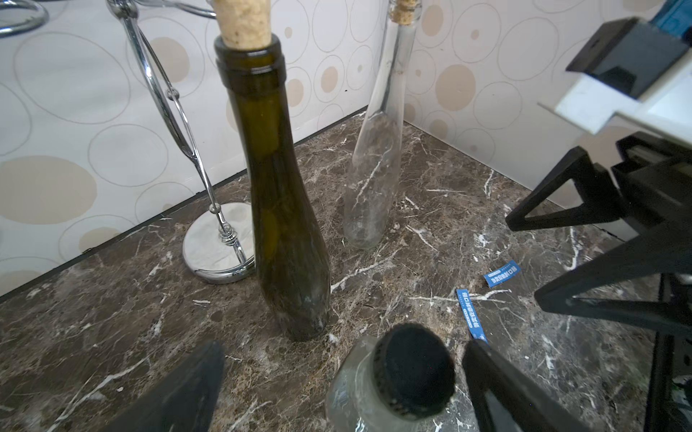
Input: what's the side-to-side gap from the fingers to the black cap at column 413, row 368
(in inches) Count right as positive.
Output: 1.0
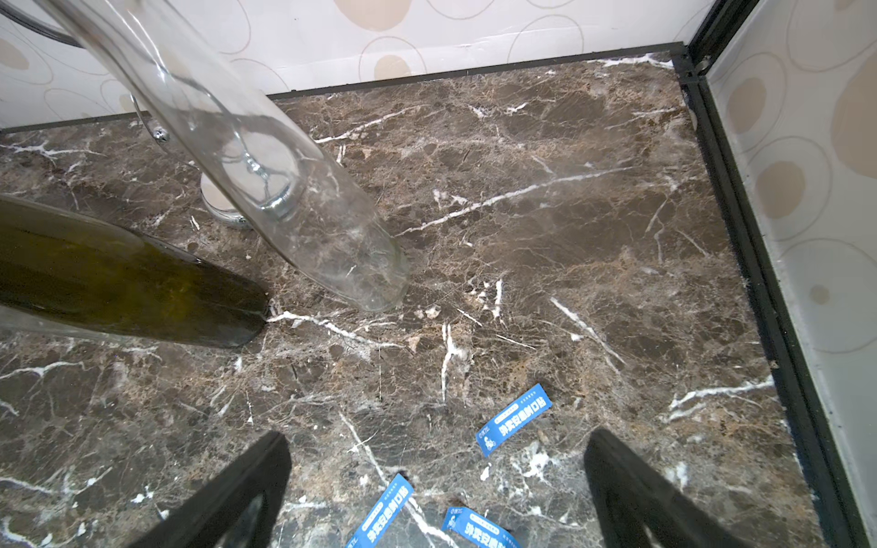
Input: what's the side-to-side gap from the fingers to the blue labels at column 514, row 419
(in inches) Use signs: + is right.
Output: 2.7
